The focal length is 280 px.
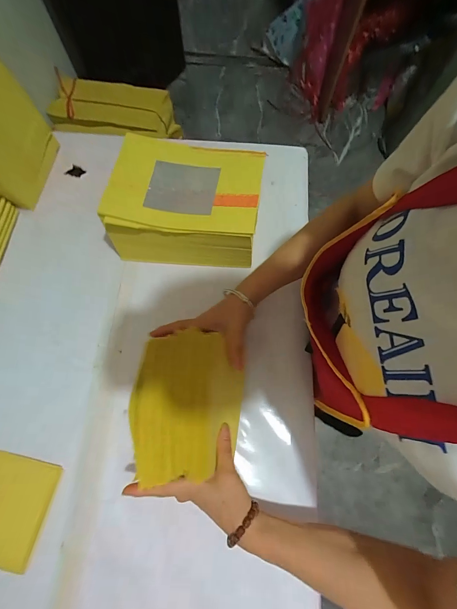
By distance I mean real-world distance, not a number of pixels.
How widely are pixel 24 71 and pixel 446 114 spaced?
5.686ft

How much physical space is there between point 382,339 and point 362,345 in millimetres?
17

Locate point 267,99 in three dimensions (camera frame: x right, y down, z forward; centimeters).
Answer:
(25.0, -132.3, 179.0)

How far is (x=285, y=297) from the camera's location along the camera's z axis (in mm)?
461

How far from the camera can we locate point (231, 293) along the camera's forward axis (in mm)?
388

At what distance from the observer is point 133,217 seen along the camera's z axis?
40.4 centimetres

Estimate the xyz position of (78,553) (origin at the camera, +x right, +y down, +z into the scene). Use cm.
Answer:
(-20.3, 33.6, 37.4)

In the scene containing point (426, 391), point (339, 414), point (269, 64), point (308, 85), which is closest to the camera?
point (426, 391)

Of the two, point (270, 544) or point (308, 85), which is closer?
point (270, 544)

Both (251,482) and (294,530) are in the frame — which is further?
(251,482)

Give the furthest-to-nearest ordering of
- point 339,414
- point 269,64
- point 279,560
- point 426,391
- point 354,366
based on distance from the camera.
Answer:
point 269,64 → point 279,560 → point 339,414 → point 354,366 → point 426,391

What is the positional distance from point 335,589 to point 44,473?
376mm

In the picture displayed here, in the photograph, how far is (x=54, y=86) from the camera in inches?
51.46

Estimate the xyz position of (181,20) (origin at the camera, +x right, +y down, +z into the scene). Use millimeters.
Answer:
(-322, -1923, 1882)

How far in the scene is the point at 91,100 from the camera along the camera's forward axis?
1.220 meters

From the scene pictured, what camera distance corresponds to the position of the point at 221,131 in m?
1.849

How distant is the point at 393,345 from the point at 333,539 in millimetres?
249

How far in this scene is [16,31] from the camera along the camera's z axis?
1133 millimetres

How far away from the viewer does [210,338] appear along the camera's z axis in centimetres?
33.9

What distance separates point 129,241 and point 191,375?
250mm

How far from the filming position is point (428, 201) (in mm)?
193

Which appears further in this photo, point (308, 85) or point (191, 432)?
point (308, 85)
